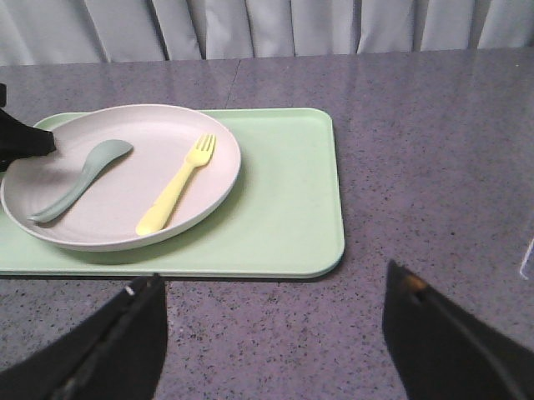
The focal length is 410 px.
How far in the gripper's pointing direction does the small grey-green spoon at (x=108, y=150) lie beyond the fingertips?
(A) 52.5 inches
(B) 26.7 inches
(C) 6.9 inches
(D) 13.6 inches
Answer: (D) 13.6 inches
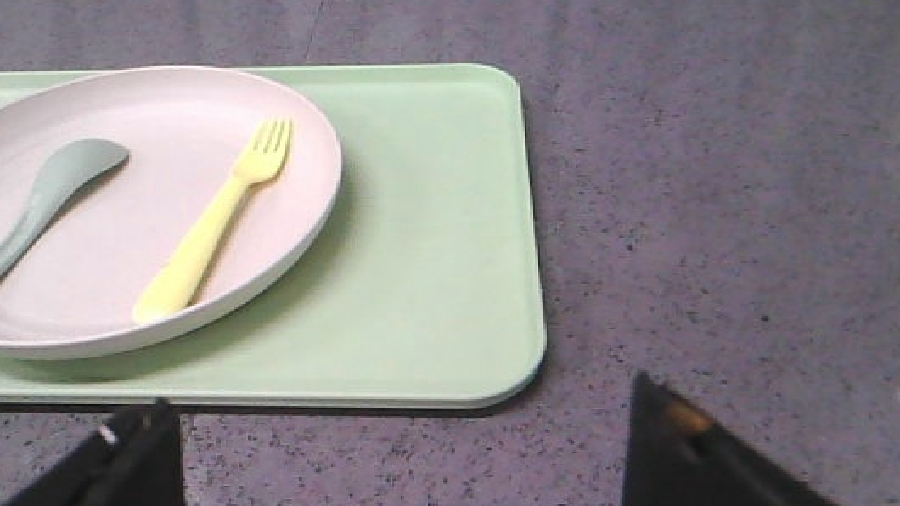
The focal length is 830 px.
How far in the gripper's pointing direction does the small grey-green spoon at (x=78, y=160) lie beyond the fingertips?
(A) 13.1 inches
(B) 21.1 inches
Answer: (A) 13.1 inches
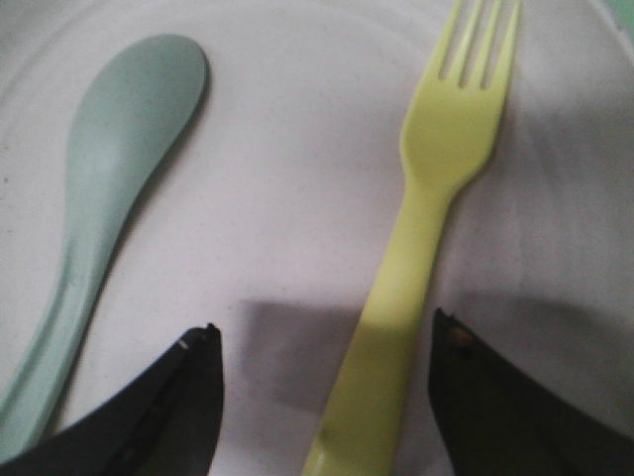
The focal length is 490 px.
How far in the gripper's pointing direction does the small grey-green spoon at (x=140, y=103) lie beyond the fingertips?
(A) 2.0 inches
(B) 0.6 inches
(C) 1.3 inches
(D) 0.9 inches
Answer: (A) 2.0 inches
